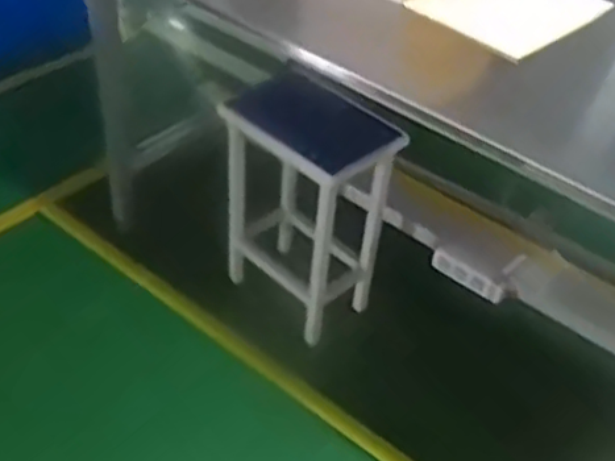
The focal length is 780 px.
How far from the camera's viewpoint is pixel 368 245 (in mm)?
1912

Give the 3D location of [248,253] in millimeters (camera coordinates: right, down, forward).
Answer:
(-146, 60, 1932)

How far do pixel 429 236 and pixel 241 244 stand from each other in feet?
1.452

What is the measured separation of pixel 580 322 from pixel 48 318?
4.441 feet

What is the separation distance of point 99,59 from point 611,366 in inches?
53.72

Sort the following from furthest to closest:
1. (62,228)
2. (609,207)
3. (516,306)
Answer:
(62,228)
(516,306)
(609,207)

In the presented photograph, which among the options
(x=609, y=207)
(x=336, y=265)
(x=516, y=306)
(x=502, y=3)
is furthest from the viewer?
(x=336, y=265)

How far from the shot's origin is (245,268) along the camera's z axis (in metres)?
2.025

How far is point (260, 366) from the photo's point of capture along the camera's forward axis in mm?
1781

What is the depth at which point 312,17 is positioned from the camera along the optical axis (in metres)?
1.727

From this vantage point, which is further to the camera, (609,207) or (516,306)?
(516,306)

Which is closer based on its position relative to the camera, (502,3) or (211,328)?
(502,3)

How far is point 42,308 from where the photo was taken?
2.096 meters

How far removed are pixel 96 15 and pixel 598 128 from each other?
1246 millimetres

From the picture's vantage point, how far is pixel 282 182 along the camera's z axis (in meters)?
1.933

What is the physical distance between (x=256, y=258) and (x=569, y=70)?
0.894 metres

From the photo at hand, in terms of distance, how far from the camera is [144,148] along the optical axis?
198.6cm

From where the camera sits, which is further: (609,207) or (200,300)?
(200,300)

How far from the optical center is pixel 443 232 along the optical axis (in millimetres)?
1814

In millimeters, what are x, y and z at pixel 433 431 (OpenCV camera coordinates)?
(327, 520, 1983)

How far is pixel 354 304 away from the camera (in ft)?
6.431

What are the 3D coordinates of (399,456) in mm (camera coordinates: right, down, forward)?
(198, 486, 1644)

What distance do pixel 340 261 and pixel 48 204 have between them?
0.900 m
